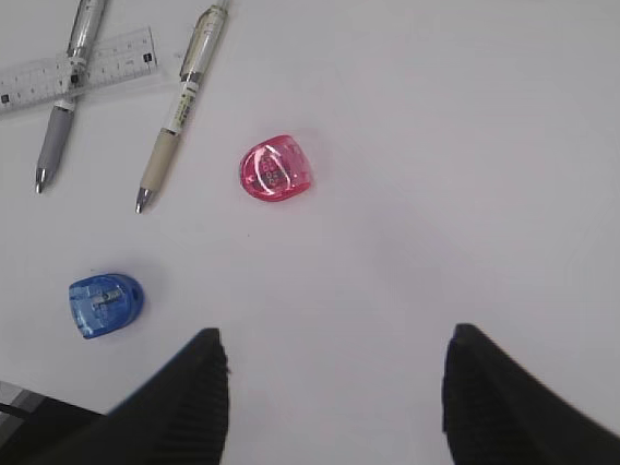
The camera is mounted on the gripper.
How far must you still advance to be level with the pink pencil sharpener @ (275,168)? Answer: Approx. 21.2cm.
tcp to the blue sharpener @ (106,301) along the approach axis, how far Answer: 18.4cm forward.
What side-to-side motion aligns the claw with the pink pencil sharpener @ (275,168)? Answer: It's 3.0cm to the left.
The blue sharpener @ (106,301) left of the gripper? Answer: Yep.
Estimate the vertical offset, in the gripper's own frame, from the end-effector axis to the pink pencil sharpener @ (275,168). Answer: You'd move 2.8cm down.
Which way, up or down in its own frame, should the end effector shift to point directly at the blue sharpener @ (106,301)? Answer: It's down.
